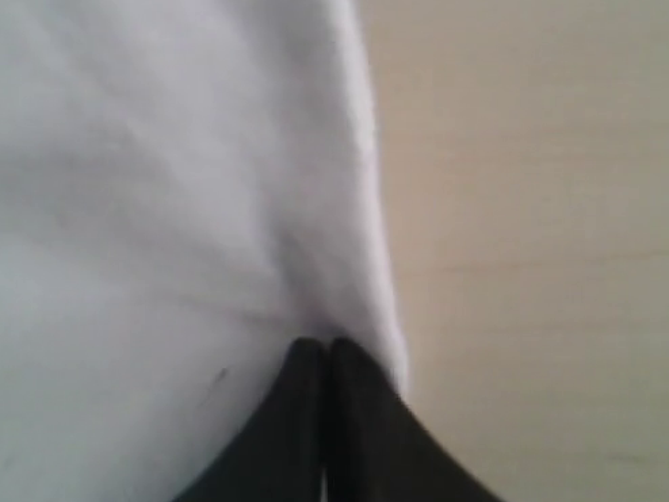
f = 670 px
What's the z-distance of point (610, 489) from the camera?
1) 20.5 cm
2) 10.2 cm
Answer: 2
Along the viewing direction, how far away is point (545, 451)?
1) 10.3 cm
2) 5.3 cm
Answer: 1
whats closer to the camera point (382, 52) or point (264, 489)
1) point (382, 52)
2) point (264, 489)
Answer: 2
Seen from the camera, which is farther off, point (583, 33) or point (291, 313)?
1) point (583, 33)
2) point (291, 313)
Answer: 2
How far away from the viewer does point (619, 384) sit?
1) 4.9 cm
2) 19.6 cm
3) 9.8 cm
4) 39.4 cm
Answer: 3
